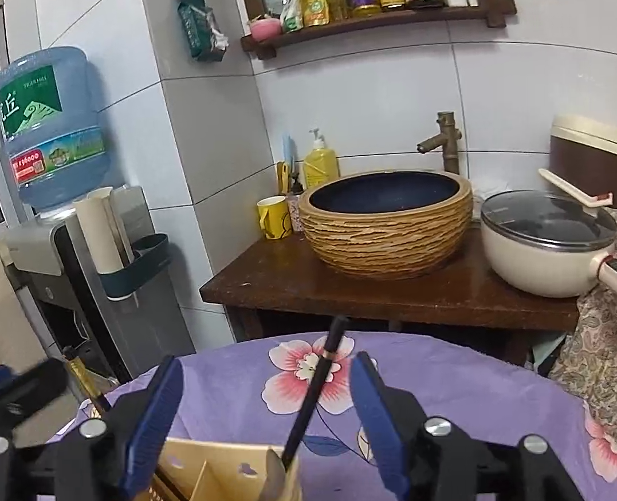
Operator: Is it the case that point column 83, row 103 lies farther from the camera than the spoon at column 274, row 478? Yes or no?
Robot: yes
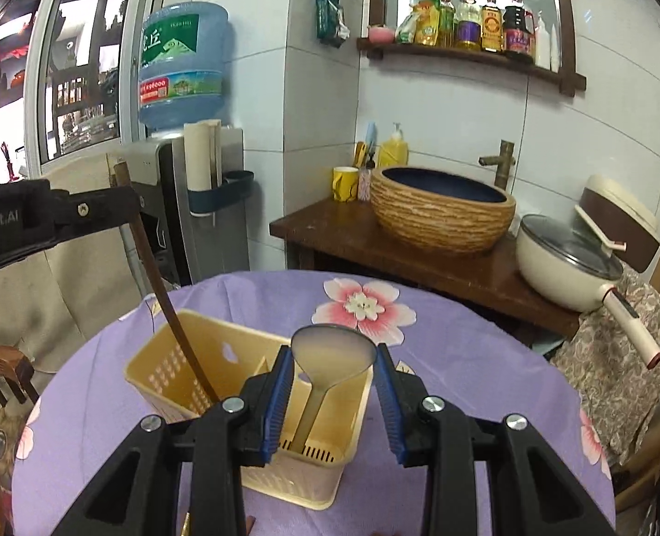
Operator: Is it the case that the wooden counter at column 428, row 267 lies farther from the camera than point column 214, row 384? Yes or no?
Robot: yes
